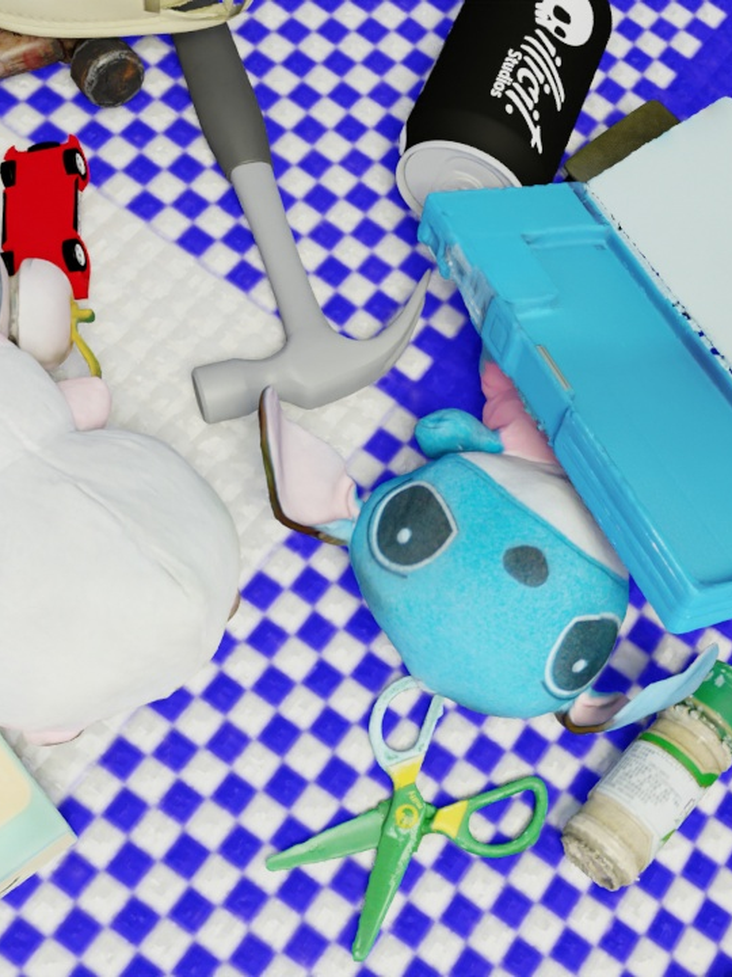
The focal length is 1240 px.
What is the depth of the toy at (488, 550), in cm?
55.9
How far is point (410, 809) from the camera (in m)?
0.532
